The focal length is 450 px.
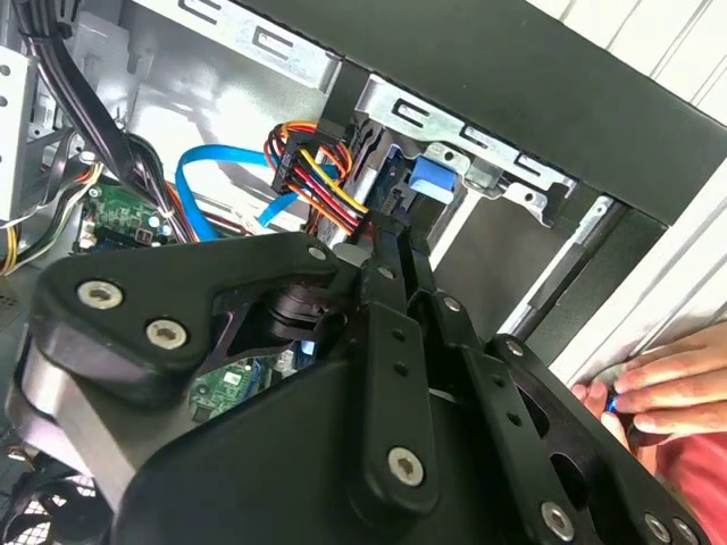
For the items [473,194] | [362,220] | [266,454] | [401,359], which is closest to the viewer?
[266,454]

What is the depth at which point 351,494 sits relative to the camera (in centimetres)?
6.1

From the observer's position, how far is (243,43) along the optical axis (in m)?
0.133

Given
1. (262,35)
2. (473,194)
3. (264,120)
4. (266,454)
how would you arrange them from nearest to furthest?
(266,454), (262,35), (473,194), (264,120)

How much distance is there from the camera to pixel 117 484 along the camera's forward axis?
0.061m

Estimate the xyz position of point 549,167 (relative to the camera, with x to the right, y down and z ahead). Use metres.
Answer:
(0.065, -0.036, 0.155)

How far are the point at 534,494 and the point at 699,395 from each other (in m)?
0.395

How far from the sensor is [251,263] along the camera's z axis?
94mm

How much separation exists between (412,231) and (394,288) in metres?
0.046

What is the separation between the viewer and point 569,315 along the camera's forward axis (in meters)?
0.179

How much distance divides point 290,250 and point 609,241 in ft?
0.402

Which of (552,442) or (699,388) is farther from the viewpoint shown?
(699,388)

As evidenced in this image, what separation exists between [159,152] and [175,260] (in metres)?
0.266

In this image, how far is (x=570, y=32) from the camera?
13.1 centimetres

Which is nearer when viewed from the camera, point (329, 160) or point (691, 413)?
point (329, 160)

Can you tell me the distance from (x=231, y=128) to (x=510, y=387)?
0.275m

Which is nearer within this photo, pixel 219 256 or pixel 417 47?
pixel 219 256

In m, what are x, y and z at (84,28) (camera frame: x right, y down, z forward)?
(-0.139, -0.121, 0.223)

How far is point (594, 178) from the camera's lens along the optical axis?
0.502ft

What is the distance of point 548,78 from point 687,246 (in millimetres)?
318

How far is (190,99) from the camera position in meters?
0.297

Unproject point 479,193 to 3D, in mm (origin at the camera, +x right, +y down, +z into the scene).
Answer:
(45, -29, 172)

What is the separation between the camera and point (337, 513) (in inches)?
2.35
